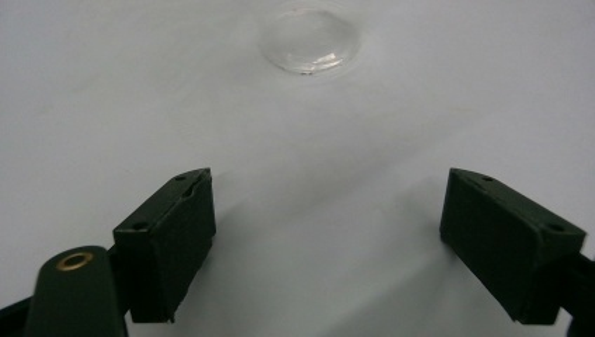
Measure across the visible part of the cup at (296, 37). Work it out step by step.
True size ≈ 5.1 cm
Opposite edges: (260, 37), (359, 37)
Apparent size = 359 − 260 = 99 px
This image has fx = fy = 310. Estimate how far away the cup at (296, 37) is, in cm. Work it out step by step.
Depth = focal length × true size / apparent size = 310 × 5.1 / 99 = 16.0 cm
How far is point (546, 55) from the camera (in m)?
0.15
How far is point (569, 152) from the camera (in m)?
0.12
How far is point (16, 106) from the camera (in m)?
0.14
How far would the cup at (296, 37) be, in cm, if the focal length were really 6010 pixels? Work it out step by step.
Depth = focal length × true size / apparent size = 6010 × 5.1 / 99 = 309.6 cm
